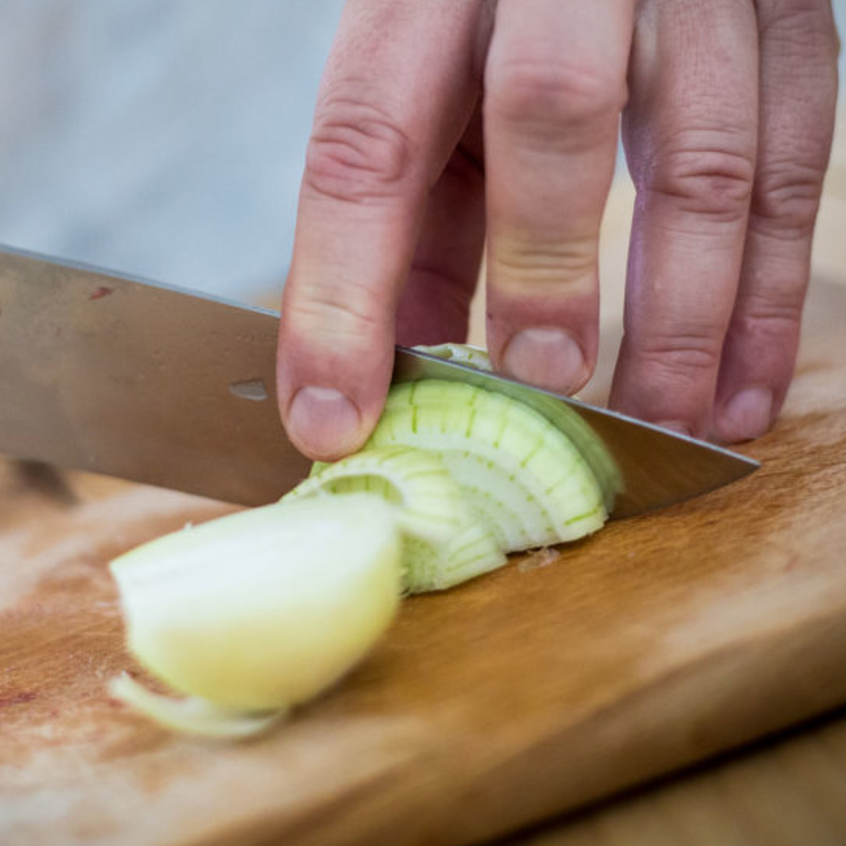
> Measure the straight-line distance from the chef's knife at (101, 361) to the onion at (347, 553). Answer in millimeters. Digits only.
87
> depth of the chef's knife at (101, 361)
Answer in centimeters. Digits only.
27.1
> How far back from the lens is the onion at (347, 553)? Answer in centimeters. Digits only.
19.9
